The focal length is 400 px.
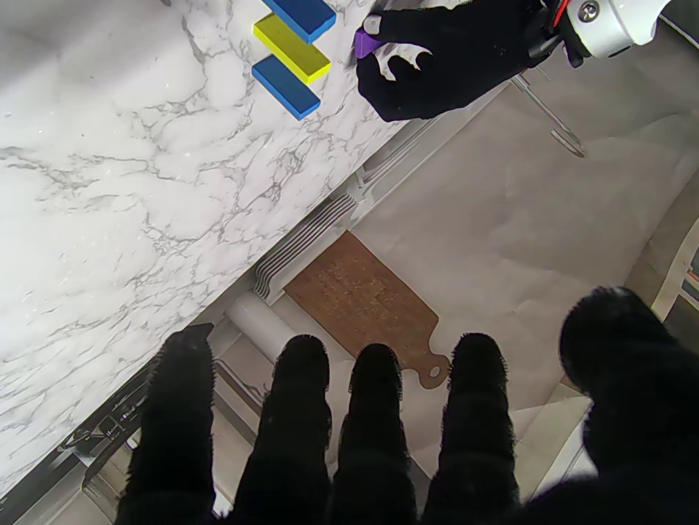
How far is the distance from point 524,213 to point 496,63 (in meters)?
0.562

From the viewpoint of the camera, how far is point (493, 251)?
2.511ft

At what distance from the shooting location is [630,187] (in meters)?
0.849

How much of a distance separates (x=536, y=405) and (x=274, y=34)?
2.346ft

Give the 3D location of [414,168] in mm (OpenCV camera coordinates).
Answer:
(130, -185, 787)

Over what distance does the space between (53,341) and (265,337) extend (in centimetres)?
39.4

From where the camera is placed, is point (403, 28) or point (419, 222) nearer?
point (403, 28)

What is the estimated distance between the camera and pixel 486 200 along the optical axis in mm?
787

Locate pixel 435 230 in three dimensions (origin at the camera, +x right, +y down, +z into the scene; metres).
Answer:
(0.168, -0.061, 0.768)

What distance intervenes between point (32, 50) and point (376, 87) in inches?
10.43

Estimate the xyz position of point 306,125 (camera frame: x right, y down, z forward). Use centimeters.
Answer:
(-4.1, -13.1, 38.5)

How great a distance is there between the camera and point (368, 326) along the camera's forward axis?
28.35 inches

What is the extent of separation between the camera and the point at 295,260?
2.359 ft

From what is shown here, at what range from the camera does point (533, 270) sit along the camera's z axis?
0.765 m

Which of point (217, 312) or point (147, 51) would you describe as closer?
point (147, 51)

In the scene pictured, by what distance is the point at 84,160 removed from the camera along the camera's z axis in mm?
201

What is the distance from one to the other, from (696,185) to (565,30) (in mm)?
920

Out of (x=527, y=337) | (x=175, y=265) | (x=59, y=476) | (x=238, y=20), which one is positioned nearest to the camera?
(x=238, y=20)

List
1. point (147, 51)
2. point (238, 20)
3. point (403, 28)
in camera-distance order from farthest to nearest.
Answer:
point (403, 28), point (238, 20), point (147, 51)

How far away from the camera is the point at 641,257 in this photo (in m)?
0.817

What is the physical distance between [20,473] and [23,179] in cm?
52.1

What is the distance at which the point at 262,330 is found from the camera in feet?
2.284

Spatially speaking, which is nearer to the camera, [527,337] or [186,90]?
[186,90]
